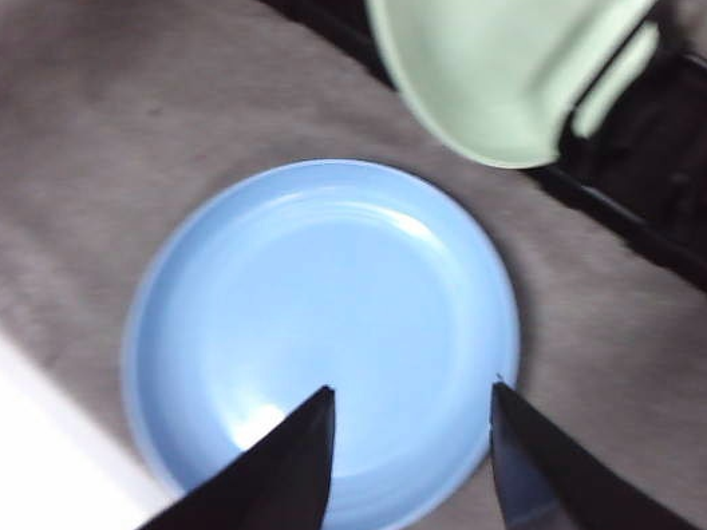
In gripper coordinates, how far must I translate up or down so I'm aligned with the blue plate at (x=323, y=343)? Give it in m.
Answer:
0.090 m down.
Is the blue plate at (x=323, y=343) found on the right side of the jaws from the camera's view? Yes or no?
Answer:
No.
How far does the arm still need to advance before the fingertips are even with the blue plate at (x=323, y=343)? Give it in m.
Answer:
Approx. 0.188 m.
